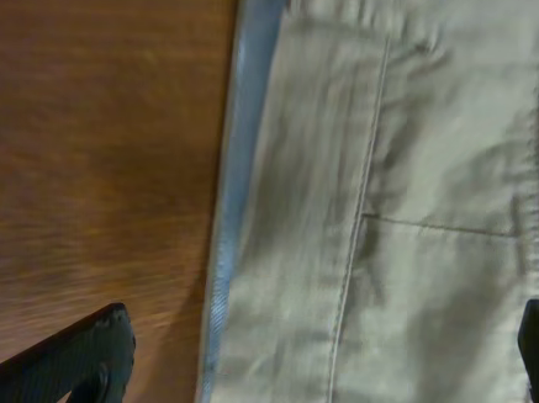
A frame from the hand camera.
- Sideways distance, fingertips to the khaki garment near x=489, y=164? No need to be exact.
- right 0.07 m
- Along the approach axis only, how far from the fingertips to the khaki garment near x=489, y=164? No need to be exact.
- about 0.09 m
